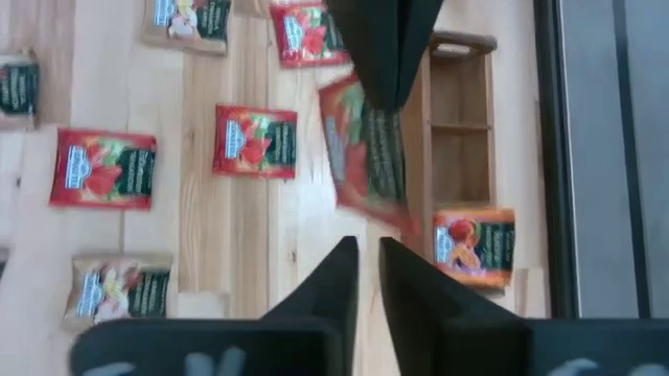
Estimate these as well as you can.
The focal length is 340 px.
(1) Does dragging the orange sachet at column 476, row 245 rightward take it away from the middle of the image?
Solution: yes
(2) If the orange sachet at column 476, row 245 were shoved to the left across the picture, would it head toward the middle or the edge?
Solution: the middle
